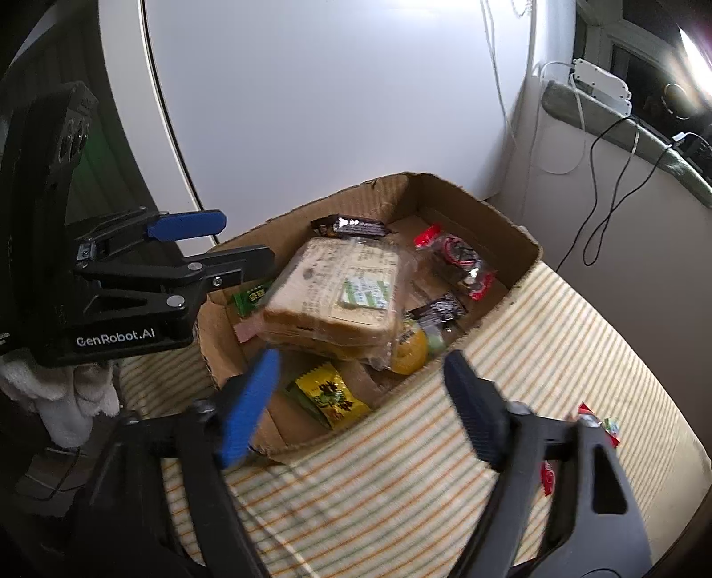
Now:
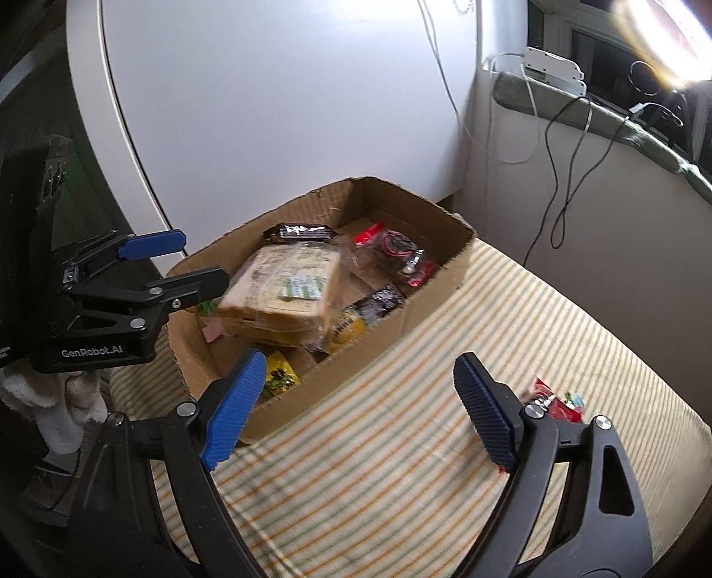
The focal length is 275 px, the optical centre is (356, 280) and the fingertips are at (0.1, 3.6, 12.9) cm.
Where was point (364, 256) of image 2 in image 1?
[421, 260]
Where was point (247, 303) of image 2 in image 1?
[304, 310]
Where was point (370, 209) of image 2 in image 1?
[423, 207]
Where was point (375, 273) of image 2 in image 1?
[432, 279]
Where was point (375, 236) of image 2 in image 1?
[433, 239]
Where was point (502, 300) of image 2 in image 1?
[552, 319]
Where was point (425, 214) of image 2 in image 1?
[488, 222]
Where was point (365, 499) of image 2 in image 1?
[413, 523]
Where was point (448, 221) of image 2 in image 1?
[512, 233]
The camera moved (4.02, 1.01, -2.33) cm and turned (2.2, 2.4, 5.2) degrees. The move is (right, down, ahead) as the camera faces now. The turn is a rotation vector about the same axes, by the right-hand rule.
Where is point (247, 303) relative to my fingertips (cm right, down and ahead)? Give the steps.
Same point in image 1: (304, 310)
Lens distortion: too large to triangulate
Estimated depth ≈ 18.3 cm
Right of the camera ≈ -7.7 cm
Down from the camera ≈ 1.7 cm
From the fingertips = (right, down, depth) − fingertips = (-7.7, 1.7, 18.3) − (0.1, 3.6, 12.9) = (-7.8, -1.9, 5.4) cm
Would the fingertips close on that exact spot? no
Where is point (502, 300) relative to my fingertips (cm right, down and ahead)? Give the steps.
Same point in image 1: (552, 319)
Lens distortion: too large to triangulate
Estimated depth ≈ 24.6 cm
Right of the camera ≈ 14.5 cm
Down from the camera ≈ 2.0 cm
From the fingertips = (right, down, depth) − fingertips = (14.5, 2.0, 24.6) − (0.1, 3.6, 12.9) = (14.4, -1.6, 11.7) cm
Would the fingertips close on that exact spot? no
